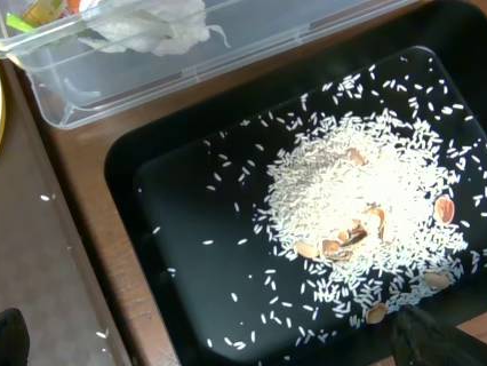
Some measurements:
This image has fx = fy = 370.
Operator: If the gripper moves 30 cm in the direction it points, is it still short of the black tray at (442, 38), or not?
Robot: no
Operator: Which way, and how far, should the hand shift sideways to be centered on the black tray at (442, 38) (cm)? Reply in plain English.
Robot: From here, 17.2 cm right.
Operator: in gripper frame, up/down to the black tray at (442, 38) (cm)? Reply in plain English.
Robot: About 7.0 cm up.
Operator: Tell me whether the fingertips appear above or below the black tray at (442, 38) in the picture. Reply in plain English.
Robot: In the picture, the fingertips are below the black tray at (442, 38).
